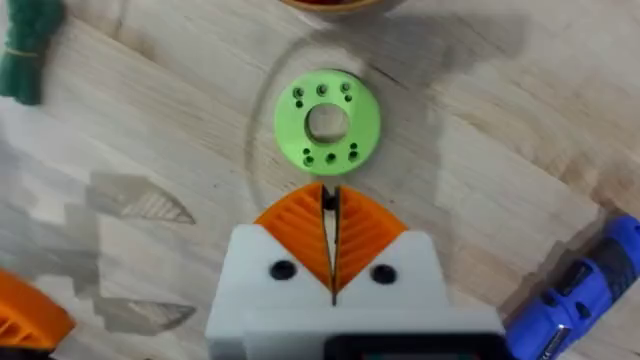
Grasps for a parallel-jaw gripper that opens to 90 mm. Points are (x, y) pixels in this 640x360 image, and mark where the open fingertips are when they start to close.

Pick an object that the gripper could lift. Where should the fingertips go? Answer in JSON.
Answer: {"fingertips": [[265, 107], [324, 120]]}

